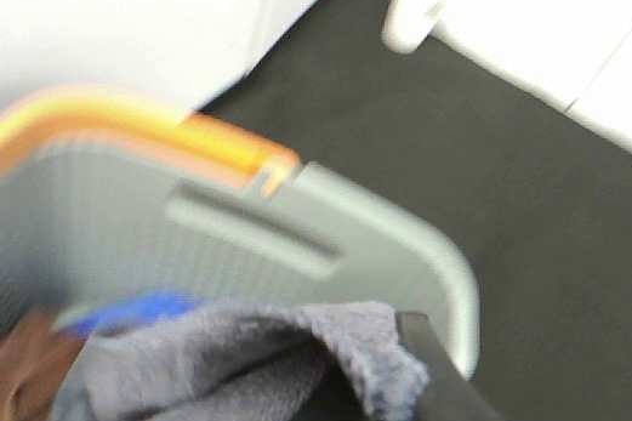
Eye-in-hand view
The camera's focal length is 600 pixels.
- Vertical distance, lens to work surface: 43.9 cm.
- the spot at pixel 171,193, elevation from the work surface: 13.7 cm.
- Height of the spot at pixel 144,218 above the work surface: 11.1 cm.
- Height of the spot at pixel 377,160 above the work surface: 0.0 cm.
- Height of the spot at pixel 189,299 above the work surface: 4.5 cm.
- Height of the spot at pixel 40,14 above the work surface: 20.4 cm.
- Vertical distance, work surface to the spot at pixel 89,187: 13.0 cm.
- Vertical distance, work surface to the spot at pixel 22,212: 13.1 cm.
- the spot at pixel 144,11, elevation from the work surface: 17.1 cm.
